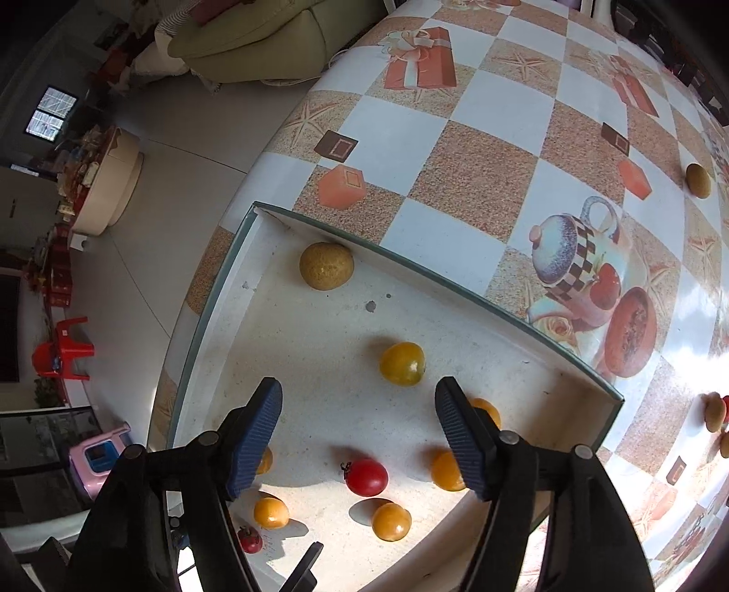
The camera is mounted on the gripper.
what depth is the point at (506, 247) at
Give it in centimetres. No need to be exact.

13cm.

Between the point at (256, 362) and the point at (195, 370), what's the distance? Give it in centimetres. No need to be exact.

It's about 4cm.

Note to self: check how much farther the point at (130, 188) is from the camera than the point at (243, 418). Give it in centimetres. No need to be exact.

The point at (130, 188) is 119cm farther back.

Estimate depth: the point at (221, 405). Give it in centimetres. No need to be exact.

Close to 18cm.

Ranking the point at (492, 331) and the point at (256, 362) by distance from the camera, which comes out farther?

The point at (256, 362), by depth.

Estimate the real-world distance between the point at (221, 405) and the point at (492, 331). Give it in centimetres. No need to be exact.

I get 18cm.

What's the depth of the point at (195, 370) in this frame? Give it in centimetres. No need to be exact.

It's roughly 15cm from the lens.

